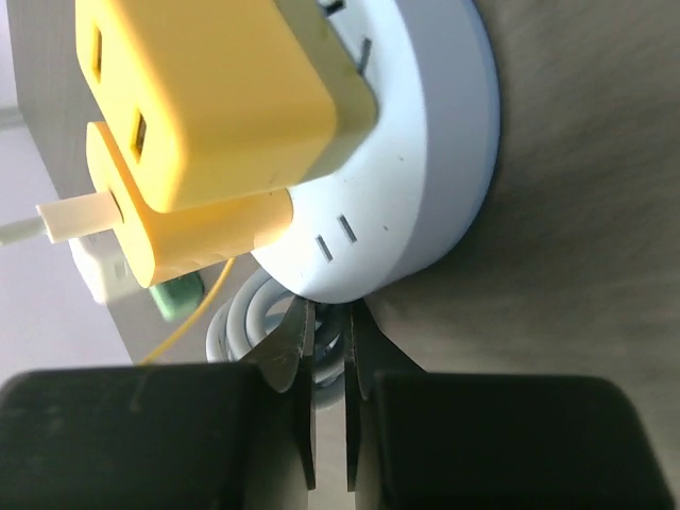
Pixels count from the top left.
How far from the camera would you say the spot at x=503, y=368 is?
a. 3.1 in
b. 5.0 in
b
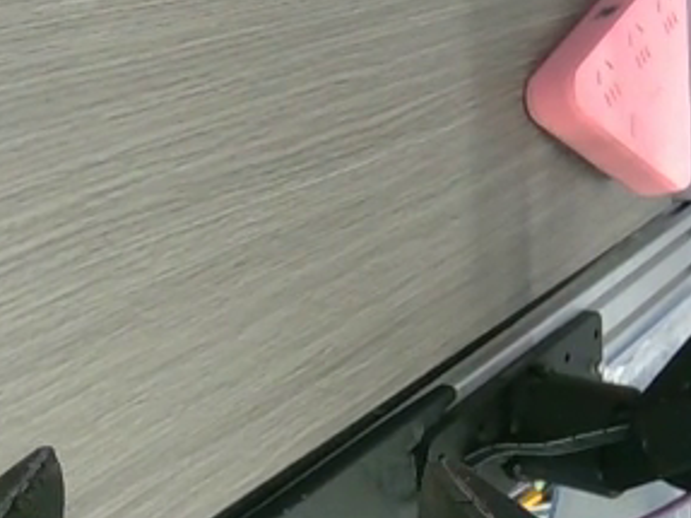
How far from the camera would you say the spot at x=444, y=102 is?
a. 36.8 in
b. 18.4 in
b
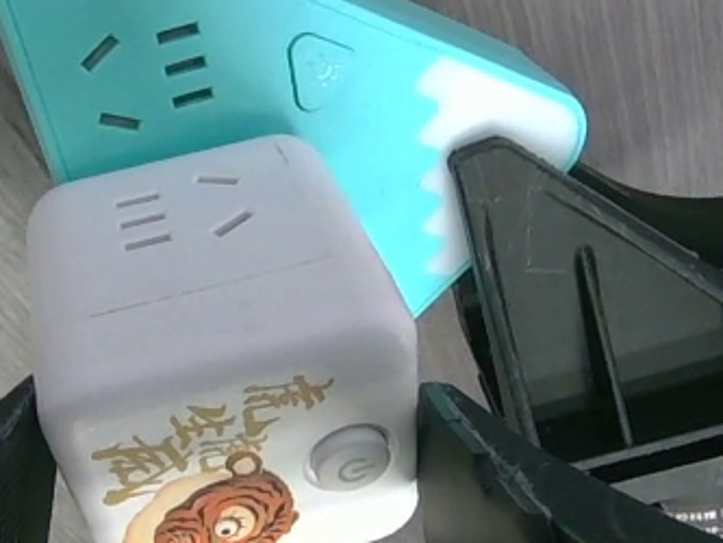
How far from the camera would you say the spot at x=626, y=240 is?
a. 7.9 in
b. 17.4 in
a
